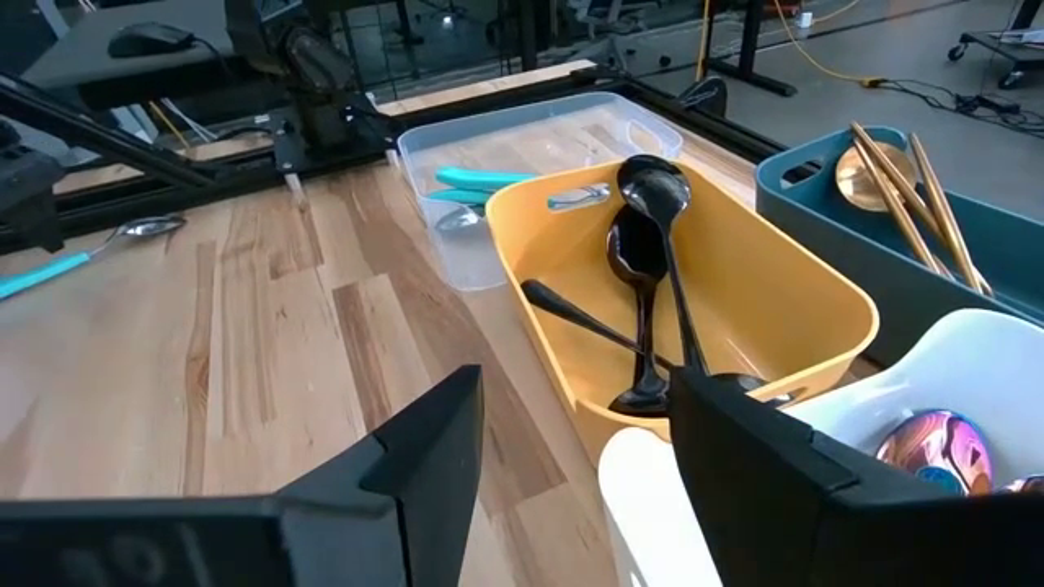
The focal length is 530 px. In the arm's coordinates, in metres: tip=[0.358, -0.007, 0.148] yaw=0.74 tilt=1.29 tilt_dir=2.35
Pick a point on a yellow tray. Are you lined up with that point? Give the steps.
Yellow tray: pixel (808, 278)
Spot straight below the gripper: below the picture
Gap right in the picture ≈ 0.120 m
Gap up in the picture ≈ 0.143 m
Picture right, in the arm's axes = (cos(yaw), sin(yaw)) = (cos(0.74), sin(0.74)) = (0.738, 0.674)
Picture up, in the arm's axes = (-sin(yaw), cos(yaw)) = (-0.674, 0.738)
Move = gap right · picture right + gap up · picture up = 0.120 · (0.738, 0.674) + 0.143 · (-0.674, 0.738) = (-0.008, 0.186) m
New position = tip + move = (0.358, -0.007) + (-0.008, 0.186) = (0.350, 0.179) m
Length of the move = √((-0.008)² + 0.186²) = 0.186 m
Lined up (within 0.02 m)? 0.186 ≥ 0.02, so no
